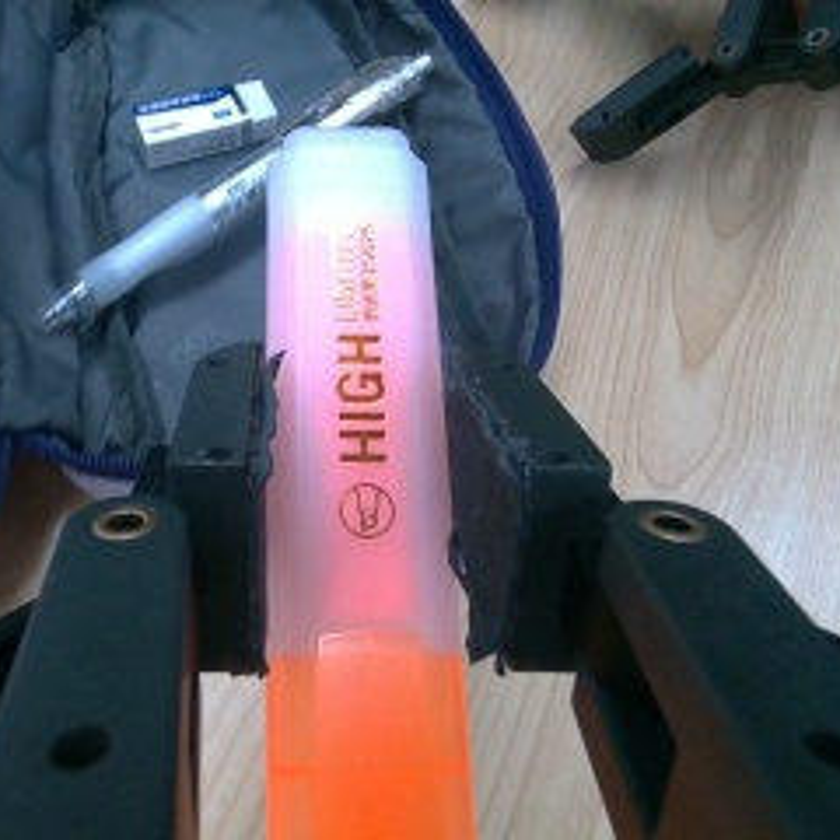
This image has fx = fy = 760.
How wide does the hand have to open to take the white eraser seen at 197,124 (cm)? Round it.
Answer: Something like 2 centimetres.
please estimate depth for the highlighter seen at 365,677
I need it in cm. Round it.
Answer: Looks like 8 centimetres.
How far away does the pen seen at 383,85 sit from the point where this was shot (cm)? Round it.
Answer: The depth is 23 centimetres.
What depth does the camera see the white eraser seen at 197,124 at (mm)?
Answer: Approximately 231 millimetres.
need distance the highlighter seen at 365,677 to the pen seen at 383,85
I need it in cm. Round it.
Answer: Straight line: 20 centimetres.
